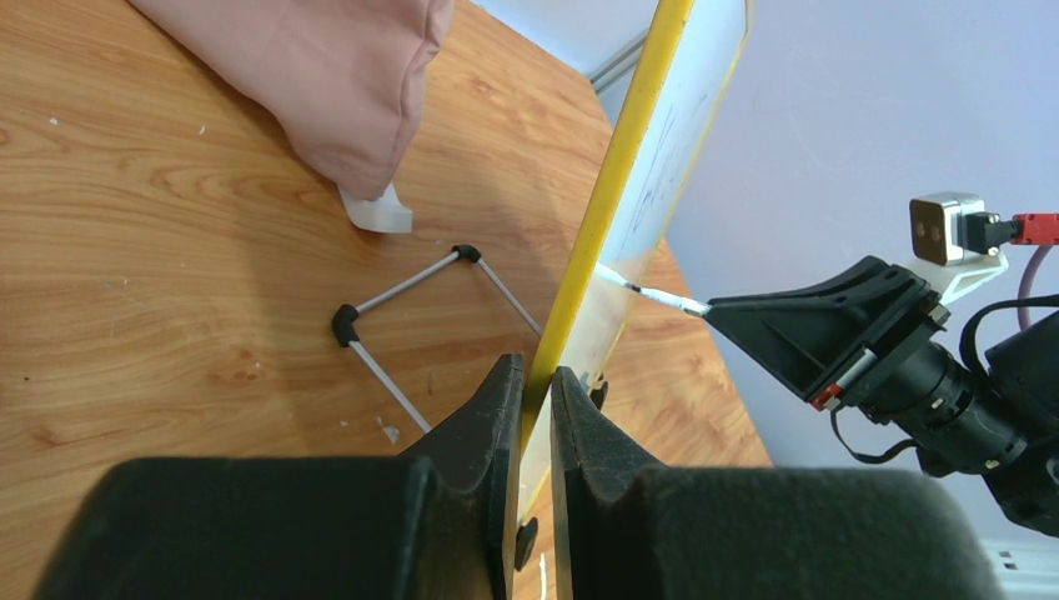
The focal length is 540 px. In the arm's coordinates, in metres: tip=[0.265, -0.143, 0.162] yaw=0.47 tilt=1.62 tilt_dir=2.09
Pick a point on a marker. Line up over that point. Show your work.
Marker: pixel (693, 306)
Where the gripper would land: (536, 372)
Error right in the picture ≈ 0.170 m
Error up in the picture ≈ 0.160 m
Picture right, in the arm's axes = (cos(yaw), sin(yaw)) = (cos(0.47), sin(0.47)) = (0.892, 0.453)
Picture up, in the arm's axes = (-sin(yaw), cos(yaw)) = (-0.453, 0.892)
Move = error right × picture right + error up × picture up = 0.170 × (0.892, 0.453) + 0.160 × (-0.453, 0.892) = (0.079, 0.220) m
Target = tip + move = (0.265, -0.143) + (0.079, 0.220) = (0.344, 0.077) m
Distance to move = √(0.079² + 0.220²) = 0.234 m
Lined up to begin with (within 0.02 m)? 0.234 ≥ 0.02, so no
